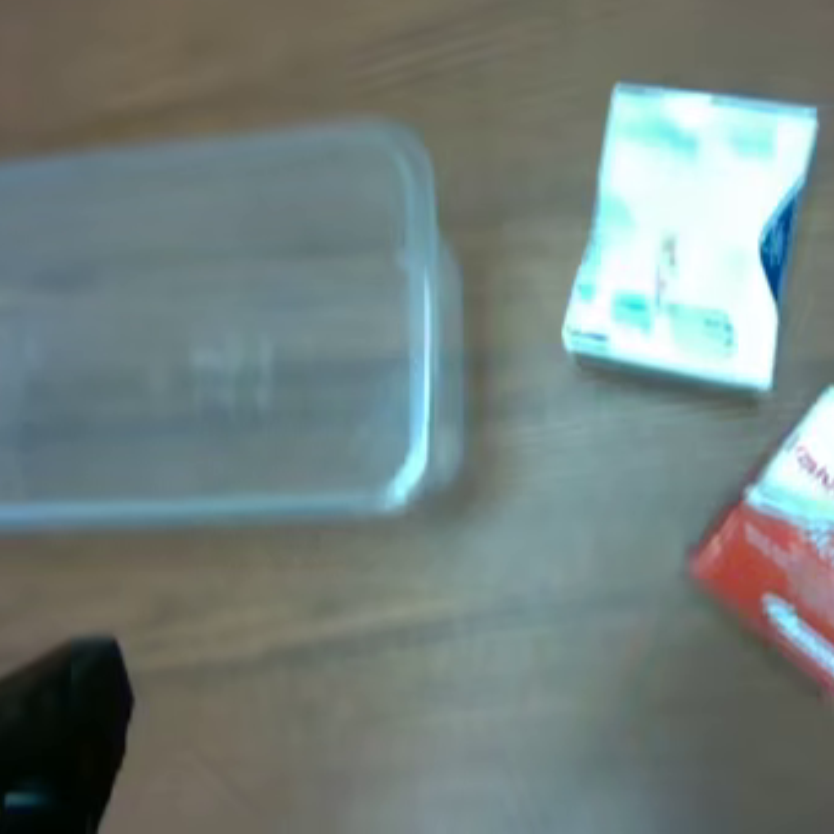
Question: Looking down from my wrist, is the container at [123, 334] off to my left?
Answer: Yes.

Question: How far is the container at [123, 334] from me, looking through this camera? Use cm. Number only.
Answer: 38.8

